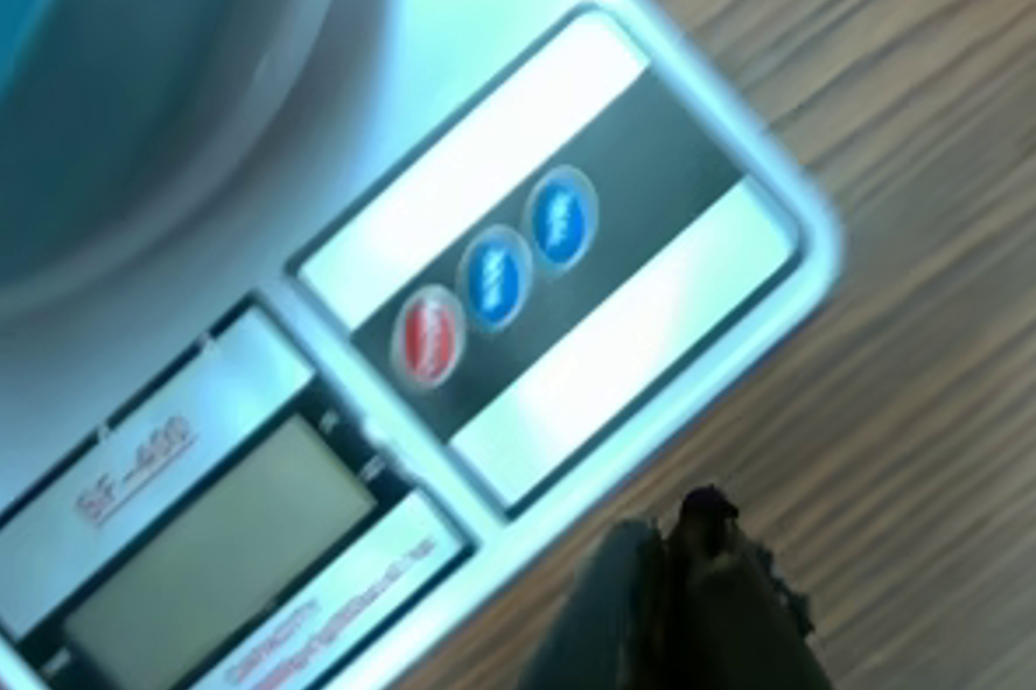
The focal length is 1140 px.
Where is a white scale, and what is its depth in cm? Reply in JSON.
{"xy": [208, 481], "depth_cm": 18.3}
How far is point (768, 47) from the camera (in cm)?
20.5
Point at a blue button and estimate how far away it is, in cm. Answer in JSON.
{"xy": [565, 211], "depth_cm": 18.4}
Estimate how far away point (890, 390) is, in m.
0.20
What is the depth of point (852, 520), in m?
0.20
